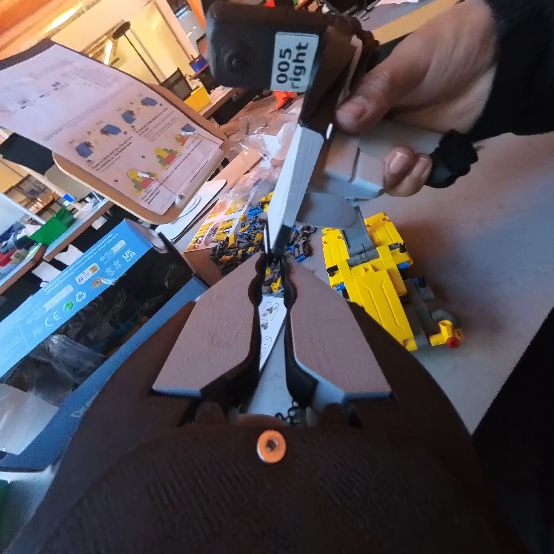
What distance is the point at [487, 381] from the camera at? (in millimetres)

About 158 millimetres

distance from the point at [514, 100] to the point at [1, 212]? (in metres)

About 7.462 metres

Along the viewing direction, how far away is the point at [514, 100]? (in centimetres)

About 15.8 centimetres

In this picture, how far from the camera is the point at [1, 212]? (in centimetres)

About 479.2 centimetres

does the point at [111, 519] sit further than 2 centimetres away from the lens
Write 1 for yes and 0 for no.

1

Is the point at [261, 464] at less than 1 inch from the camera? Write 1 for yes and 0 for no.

0

